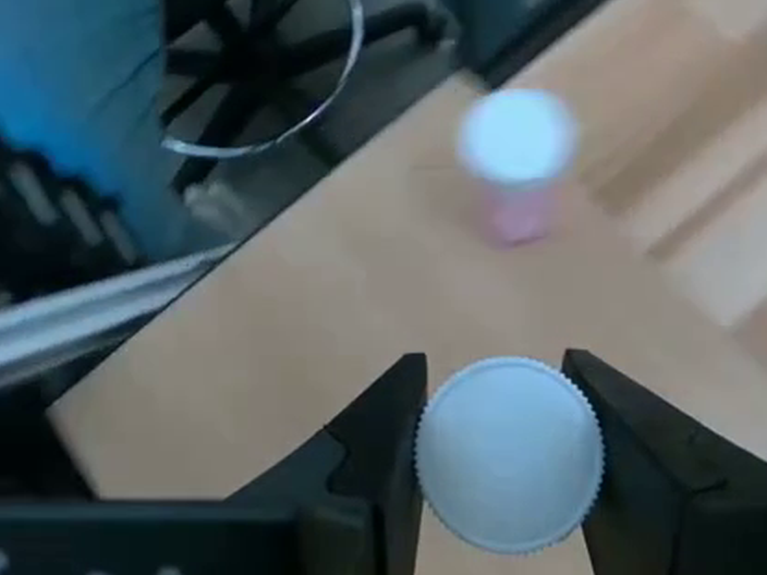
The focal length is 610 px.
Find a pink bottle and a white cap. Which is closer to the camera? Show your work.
Pink bottle: pixel (518, 135), depth ~ 14.9 cm
White cap: pixel (509, 437), depth ~ 8.3 cm
Comparison: 8.3 < 14.9
Closer: white cap
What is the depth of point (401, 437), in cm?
7.8
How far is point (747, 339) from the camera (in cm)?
23.1
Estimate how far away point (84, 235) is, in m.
0.38
